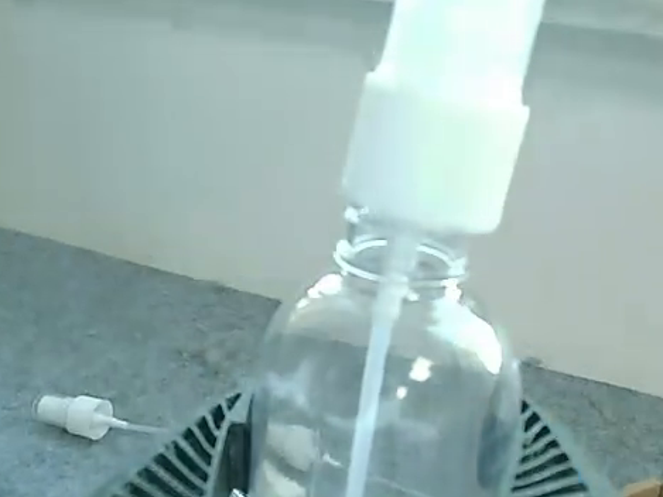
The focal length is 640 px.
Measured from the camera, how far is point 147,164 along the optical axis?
0.55 meters

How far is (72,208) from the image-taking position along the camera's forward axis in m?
0.59

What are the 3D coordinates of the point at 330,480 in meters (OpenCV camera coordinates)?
(0.000, 0.039, 0.105)

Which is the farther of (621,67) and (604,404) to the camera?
(604,404)

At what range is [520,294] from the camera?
47.6cm

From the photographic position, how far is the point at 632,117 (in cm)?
41.5

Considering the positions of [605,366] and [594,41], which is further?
[605,366]

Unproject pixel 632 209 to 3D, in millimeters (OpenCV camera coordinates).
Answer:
(201, -26, 432)

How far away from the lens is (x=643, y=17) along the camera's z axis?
1.232 ft

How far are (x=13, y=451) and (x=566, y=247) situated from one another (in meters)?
0.38

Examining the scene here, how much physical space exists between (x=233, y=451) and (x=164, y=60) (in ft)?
1.50

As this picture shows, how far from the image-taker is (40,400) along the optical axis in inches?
14.60

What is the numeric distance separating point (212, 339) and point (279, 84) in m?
0.20

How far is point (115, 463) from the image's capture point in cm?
34.8

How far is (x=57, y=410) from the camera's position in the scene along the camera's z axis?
0.36 metres

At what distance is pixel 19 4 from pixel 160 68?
0.456ft

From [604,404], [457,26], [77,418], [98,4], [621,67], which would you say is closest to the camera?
[457,26]

